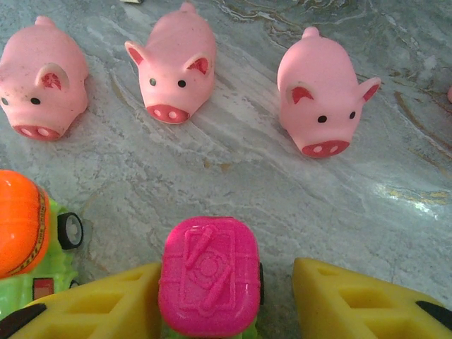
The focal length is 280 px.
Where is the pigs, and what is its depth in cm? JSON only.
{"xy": [176, 63], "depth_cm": 10.2}
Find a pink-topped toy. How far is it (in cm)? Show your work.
Pixel: (209, 272)
Edge pixels: (160, 276), (259, 276)
Span in pixels = 259 − 160 = 99 px
True span ≈ 2.5 cm
Depth = focal length × true span ÷ span in pixels = 280 × 2.5 ÷ 99 = 7.1 cm
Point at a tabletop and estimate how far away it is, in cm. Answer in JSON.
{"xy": [233, 176], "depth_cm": 11.1}
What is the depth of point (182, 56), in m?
0.10
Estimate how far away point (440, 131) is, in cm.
11.8
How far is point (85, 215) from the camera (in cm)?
10.6
